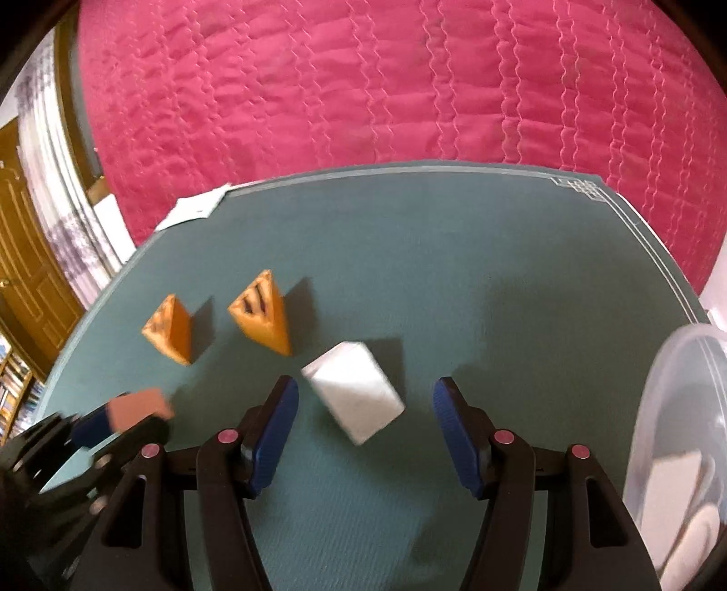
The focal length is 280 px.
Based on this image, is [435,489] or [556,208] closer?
[435,489]

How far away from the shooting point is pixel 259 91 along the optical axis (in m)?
0.337

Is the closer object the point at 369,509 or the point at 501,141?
the point at 369,509

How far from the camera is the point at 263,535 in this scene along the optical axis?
3.73 inches

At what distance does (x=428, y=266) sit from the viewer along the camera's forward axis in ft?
0.676

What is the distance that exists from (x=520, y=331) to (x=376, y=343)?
8.9 centimetres

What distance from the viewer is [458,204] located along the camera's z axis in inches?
10.45

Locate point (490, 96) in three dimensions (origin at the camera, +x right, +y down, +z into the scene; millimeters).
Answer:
(179, -300, 284)

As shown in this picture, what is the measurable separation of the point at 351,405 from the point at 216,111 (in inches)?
21.22

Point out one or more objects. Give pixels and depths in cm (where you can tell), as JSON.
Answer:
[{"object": "white wedge", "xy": [355, 393], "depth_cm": 12.5}, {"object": "clear bowl", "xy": [659, 409]}]

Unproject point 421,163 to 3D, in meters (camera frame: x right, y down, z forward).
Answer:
(0.082, -0.207, 0.361)

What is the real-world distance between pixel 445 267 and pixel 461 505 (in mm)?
160

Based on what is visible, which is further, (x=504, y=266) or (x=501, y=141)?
(x=501, y=141)

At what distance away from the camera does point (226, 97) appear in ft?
1.135

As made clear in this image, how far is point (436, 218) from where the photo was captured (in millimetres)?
250

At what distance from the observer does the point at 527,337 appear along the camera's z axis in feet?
0.489

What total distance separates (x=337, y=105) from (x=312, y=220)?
0.222 m

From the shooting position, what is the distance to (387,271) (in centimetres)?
20.9
